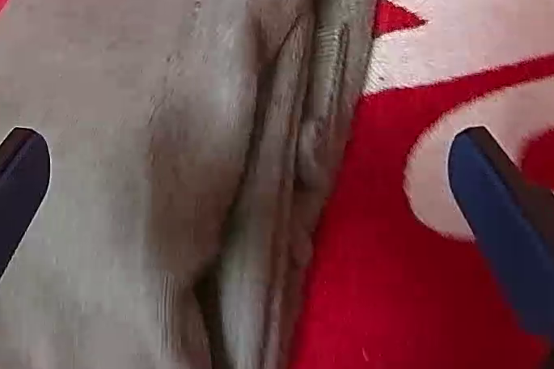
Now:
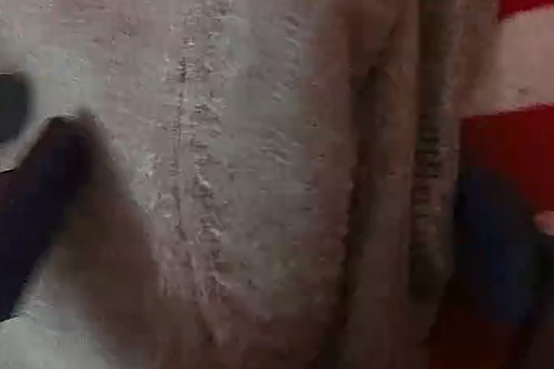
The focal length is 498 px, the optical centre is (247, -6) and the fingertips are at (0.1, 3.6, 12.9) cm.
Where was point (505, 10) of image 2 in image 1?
[378, 31]
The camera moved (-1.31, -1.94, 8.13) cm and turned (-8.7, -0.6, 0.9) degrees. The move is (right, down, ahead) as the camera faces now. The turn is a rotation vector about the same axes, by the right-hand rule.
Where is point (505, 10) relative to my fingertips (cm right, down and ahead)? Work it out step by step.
Same point in image 1: (378, 31)
Lens distortion: too large to triangulate
Depth by eye ≈ 12.2 cm
Right of the camera ≈ 7.0 cm
Down from the camera ≈ 0.5 cm
Offset = (right, down, depth) − fingertips = (7.0, 0.5, 12.2) − (0.1, 3.6, 12.9) = (6.9, -3.1, -0.7) cm
Between the fingers? no
